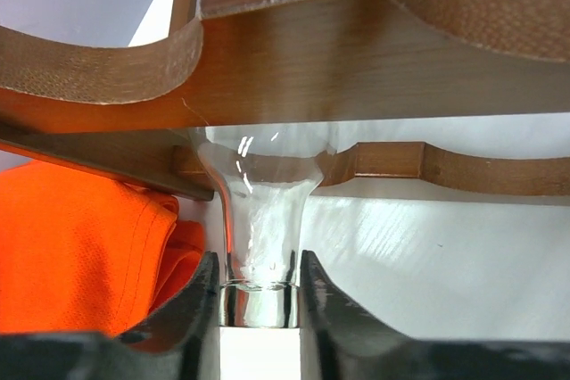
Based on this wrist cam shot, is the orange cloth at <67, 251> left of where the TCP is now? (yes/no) yes
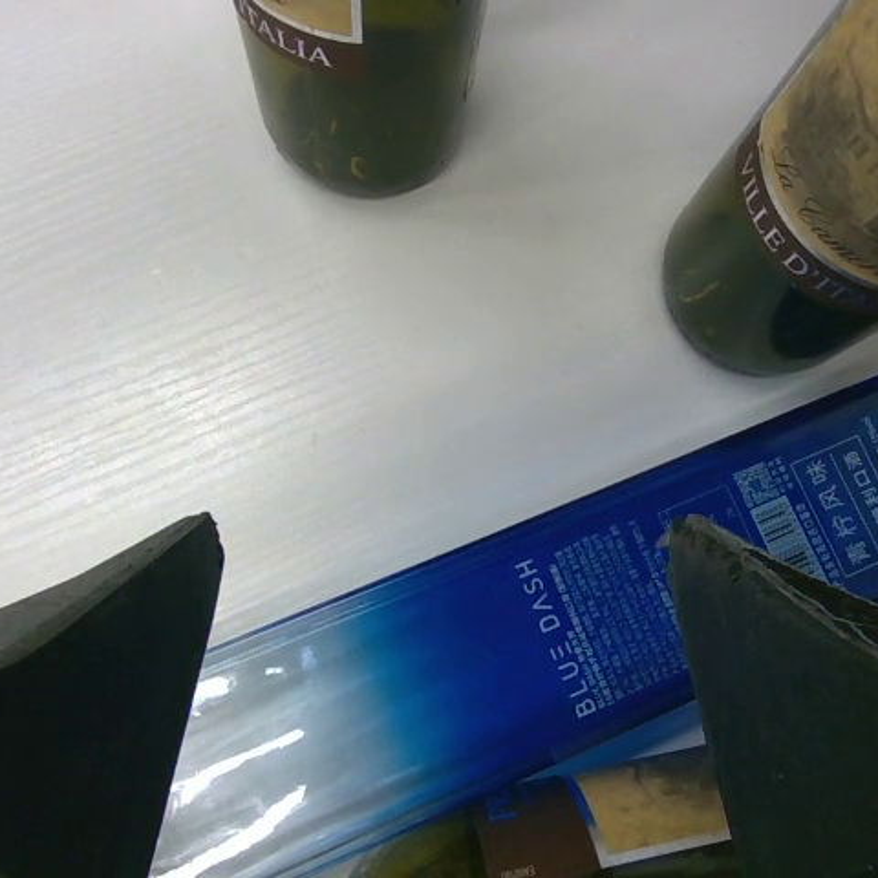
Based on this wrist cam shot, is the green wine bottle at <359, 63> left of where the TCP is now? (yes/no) yes
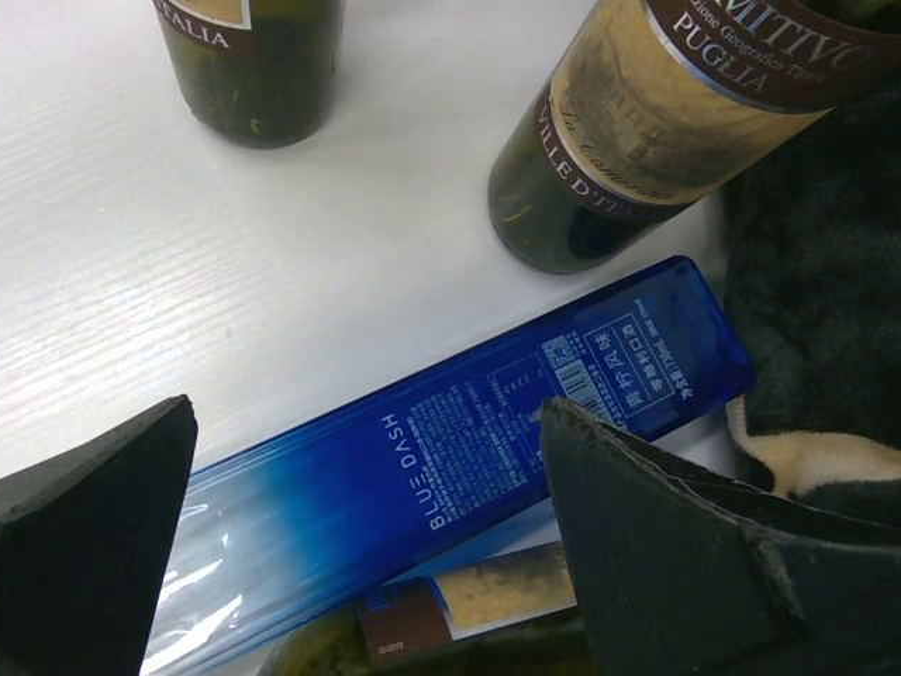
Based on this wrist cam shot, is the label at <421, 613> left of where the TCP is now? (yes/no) no
